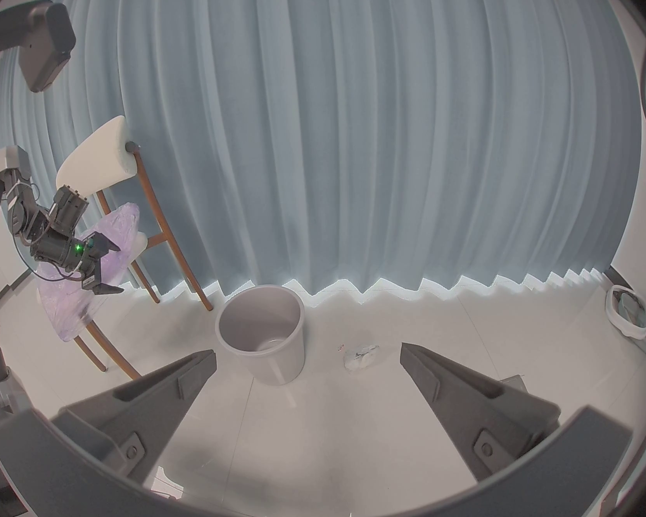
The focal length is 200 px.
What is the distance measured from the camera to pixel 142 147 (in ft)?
1.580

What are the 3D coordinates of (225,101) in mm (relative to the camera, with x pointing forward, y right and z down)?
(438, -272, -450)

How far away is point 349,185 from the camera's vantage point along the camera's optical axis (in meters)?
0.609

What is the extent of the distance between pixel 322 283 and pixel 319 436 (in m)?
0.564

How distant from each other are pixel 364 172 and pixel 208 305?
0.764 metres

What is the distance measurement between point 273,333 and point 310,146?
0.611m

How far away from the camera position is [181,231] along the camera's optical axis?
2.046 ft

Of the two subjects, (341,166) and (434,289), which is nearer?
(341,166)

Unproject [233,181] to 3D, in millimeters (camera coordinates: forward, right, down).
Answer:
(572, -281, -245)

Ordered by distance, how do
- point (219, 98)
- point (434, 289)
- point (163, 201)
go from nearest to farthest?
point (219, 98), point (163, 201), point (434, 289)

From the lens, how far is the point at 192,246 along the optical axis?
677 millimetres

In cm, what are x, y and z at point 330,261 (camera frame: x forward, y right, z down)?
(81.5, 2.9, 1.2)

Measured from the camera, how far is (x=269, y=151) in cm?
57.2

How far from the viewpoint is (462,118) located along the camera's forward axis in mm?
444

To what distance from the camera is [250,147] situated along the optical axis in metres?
0.558

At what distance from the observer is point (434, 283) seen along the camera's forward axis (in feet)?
2.847

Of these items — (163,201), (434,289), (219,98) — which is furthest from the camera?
(434,289)

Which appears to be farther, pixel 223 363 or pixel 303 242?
pixel 303 242

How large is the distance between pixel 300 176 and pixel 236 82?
34.3 cm

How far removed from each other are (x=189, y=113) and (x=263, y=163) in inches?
11.79

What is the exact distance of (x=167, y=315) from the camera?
689mm

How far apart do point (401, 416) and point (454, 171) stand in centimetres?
73.4

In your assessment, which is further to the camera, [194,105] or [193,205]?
[193,205]
